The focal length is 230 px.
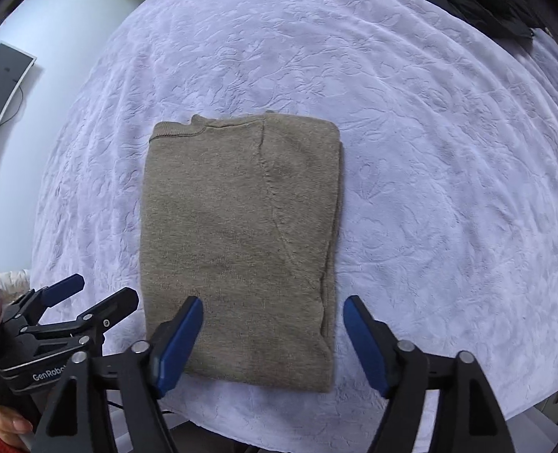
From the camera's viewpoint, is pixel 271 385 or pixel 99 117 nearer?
pixel 271 385

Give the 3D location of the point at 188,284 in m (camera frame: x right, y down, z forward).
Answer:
(-0.082, 0.052, 0.194)

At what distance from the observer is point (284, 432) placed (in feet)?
0.505

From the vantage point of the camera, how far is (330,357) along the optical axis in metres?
0.161

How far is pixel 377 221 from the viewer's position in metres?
0.177

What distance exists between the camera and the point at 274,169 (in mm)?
195

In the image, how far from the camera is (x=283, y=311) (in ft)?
0.580

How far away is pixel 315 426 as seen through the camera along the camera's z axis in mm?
148

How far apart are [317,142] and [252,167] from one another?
0.061 m

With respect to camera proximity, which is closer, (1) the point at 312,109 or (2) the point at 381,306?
(2) the point at 381,306

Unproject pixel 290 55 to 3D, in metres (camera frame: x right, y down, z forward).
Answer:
(0.015, -0.204, 0.222)

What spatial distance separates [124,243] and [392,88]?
1.164 feet

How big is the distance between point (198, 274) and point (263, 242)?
66 mm

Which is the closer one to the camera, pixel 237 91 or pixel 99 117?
pixel 237 91

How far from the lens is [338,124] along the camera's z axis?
0.201 m

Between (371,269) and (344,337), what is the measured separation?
0.057 metres

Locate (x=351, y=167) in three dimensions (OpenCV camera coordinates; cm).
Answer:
(6.2, -5.1, 19.1)

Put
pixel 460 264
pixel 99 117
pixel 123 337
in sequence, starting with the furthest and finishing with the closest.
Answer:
pixel 99 117, pixel 123 337, pixel 460 264

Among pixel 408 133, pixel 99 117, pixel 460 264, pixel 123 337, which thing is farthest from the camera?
pixel 99 117

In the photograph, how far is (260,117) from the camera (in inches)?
8.26

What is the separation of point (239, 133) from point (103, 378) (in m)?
0.219

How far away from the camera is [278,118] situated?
0.674 ft

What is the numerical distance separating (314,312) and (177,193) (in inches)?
6.55
